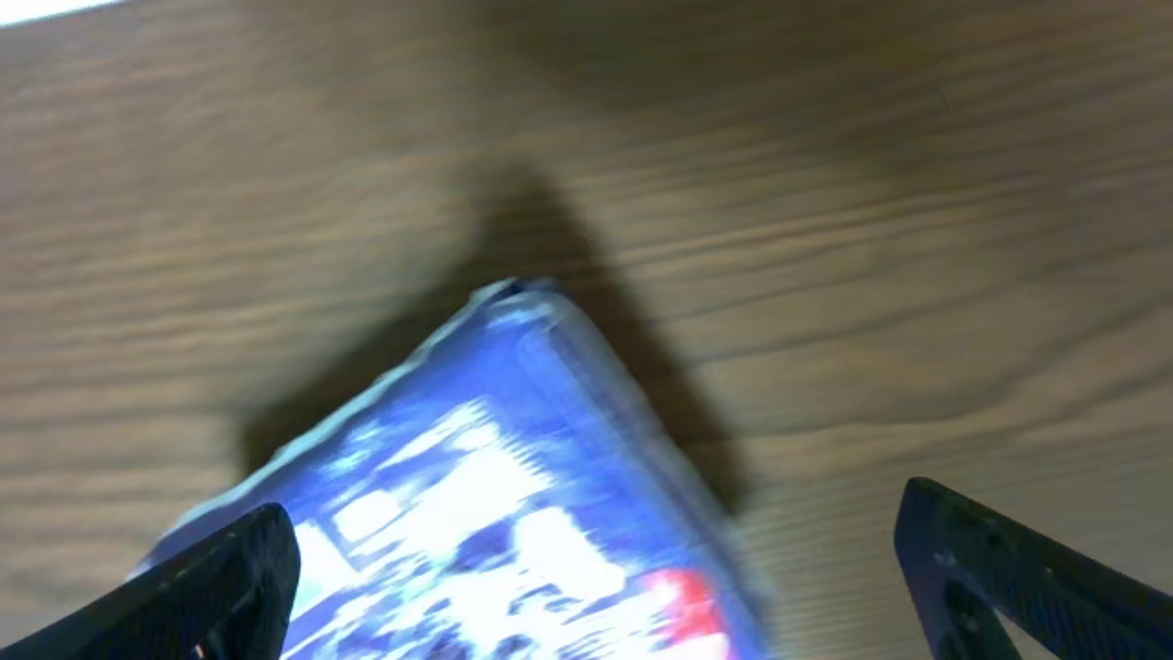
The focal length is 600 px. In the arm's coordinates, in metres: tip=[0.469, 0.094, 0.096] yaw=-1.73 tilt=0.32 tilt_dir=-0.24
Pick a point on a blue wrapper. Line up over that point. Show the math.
Blue wrapper: pixel (490, 494)
Spot straight below the gripper: (576, 439)
Offset right in the picture ≈ -0.023 m
Offset up in the picture ≈ -0.016 m
Picture right, in the arm's axes = (cos(yaw), sin(yaw)) = (cos(-1.73), sin(-1.73)) = (-0.159, -0.987)
Picture up, in the arm's axes = (-sin(yaw), cos(yaw)) = (0.987, -0.159)
Move = offset right × picture right + offset up × picture up = -0.023 × (-0.159, -0.987) + (-0.016) × (0.987, -0.159) = (-0.012, 0.025) m
Goal = tip + move = (0.469, 0.094) + (-0.012, 0.025) = (0.457, 0.119) m
Distance to move = √((-0.012)² + 0.025²) = 0.028 m
Lined up already (within 0.02 m)? 0.028 ≥ 0.02, so no
